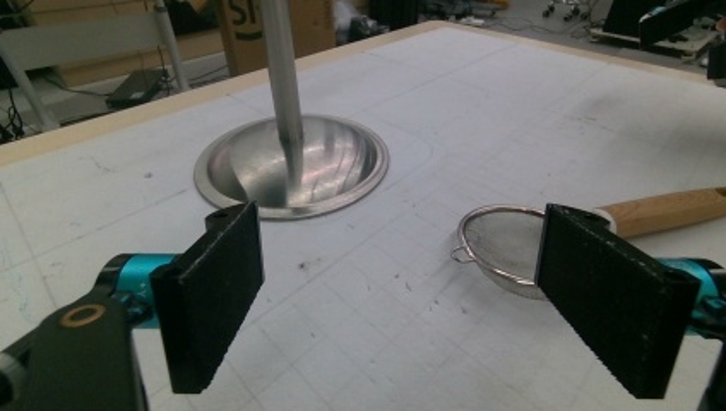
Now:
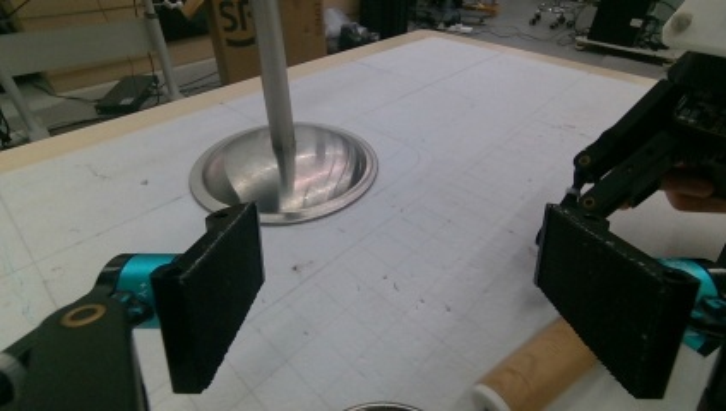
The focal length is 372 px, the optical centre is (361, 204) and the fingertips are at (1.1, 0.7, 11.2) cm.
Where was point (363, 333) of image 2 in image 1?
[374, 335]
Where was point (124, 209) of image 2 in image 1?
[126, 203]
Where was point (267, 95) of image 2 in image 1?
[274, 85]
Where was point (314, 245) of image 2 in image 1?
[322, 242]
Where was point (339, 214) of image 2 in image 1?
[349, 210]
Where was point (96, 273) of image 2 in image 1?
[96, 271]
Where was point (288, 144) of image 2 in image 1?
[295, 136]
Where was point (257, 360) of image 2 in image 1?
[261, 363]
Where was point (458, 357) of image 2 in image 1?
[476, 364]
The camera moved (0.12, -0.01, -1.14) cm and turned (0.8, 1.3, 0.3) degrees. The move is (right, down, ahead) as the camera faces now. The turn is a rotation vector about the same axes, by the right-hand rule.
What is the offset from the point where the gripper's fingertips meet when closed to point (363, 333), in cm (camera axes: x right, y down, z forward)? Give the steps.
Match in image 1: (374, 335)
Lens distortion: small
Corrected for the turn = (374, 335) rotated by (-0.8, -1.3, -0.3) degrees = (366, 341)
Parallax in y = 341 - 333 = 8 px, too small to triangulate
Depth: about 18.2 cm
Right of the camera = (x - centre x) * depth / focal length = (363 - 361) * 18.2 / 372 = 0.1 cm
Down from the camera = (y - centre y) * depth / focal length = (333 - 204) * 18.2 / 372 = 6.3 cm
Offset = (right, down, depth) - fingertips = (0.1, 6.3, 18.2) - (1.1, 0.7, 11.2) = (-1.0, 5.6, 7.0) cm
Would the fingertips close on that exact spot? no
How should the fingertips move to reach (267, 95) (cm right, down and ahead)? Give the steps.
Match in image 1: (274, 85)
Lens distortion: small
Corrected for the turn = (274, 85) rotated by (-0.8, -1.3, -0.3) degrees = (265, 91)
Parallax in y = 91 - 95 = -4 px, too small to triangulate
Depth: about 26.1 cm
Right of the camera = (x - centre x) * depth / focal length = (267 - 361) * 26.1 / 372 = -6.6 cm
Down from the camera = (y - centre y) * depth / focal length = (95 - 204) * 26.1 / 372 = -7.6 cm
Offset = (right, down, depth) - fingertips = (-6.6, -7.6, 26.1) - (1.1, 0.7, 11.2) = (-7.7, -8.3, 14.9) cm
Would the fingertips close on that exact spot? no
